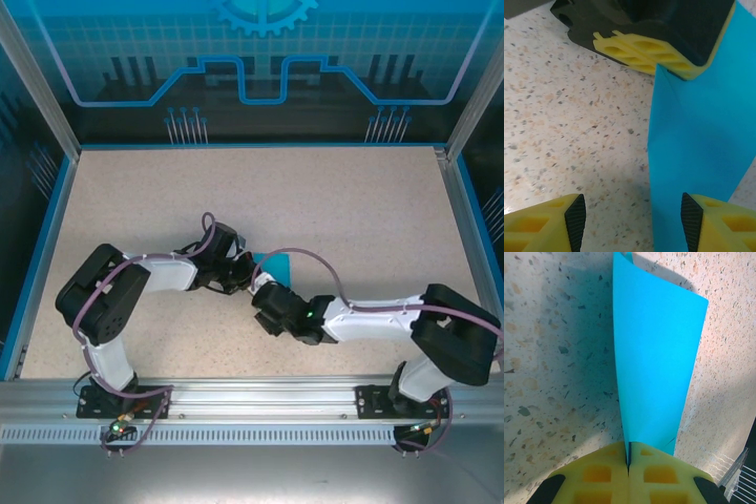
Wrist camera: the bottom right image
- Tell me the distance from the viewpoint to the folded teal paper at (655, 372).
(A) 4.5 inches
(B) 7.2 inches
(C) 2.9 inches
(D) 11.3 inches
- A
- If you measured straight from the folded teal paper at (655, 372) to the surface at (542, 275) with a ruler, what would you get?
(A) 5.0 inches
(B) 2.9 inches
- B
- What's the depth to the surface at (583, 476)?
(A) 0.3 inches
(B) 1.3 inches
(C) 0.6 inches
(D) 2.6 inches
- D
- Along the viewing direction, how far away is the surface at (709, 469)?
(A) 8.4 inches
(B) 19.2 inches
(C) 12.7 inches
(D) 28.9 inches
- C
